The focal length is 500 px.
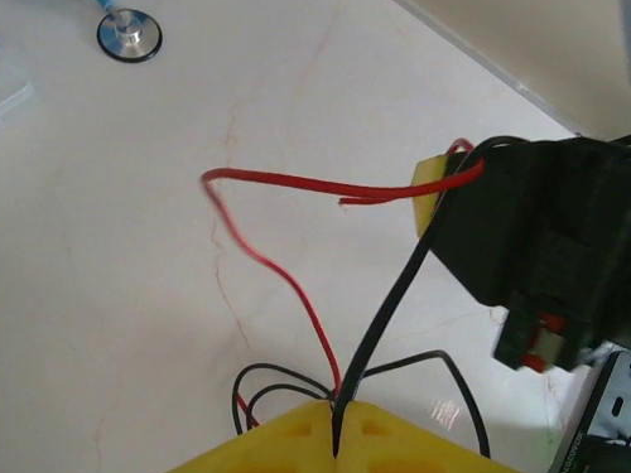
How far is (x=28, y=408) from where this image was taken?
0.290m

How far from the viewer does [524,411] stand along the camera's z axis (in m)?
0.351

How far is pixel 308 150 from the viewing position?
0.378m

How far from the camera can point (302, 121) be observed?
384 mm

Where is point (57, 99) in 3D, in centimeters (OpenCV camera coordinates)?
(-18.0, -9.6, 35.0)

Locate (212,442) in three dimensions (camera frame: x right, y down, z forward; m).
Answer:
(-0.063, 0.127, 0.305)

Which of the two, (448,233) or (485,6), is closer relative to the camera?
(448,233)

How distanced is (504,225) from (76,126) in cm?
30.2

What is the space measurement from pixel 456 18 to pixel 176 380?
41.6cm

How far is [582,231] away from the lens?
0.128 meters

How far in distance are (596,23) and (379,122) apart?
0.209 metres

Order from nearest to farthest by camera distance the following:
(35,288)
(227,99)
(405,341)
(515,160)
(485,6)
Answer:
(515,160) < (35,288) < (405,341) < (227,99) < (485,6)

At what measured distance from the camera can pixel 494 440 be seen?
13.38 inches

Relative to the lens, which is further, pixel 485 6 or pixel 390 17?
pixel 485 6

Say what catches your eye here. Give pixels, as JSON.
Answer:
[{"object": "black cable", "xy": [390, 304]}, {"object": "red cable", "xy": [313, 318]}]

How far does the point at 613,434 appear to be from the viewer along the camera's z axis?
35.5cm

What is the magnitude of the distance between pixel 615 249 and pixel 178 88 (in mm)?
325

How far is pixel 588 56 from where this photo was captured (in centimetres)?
44.1
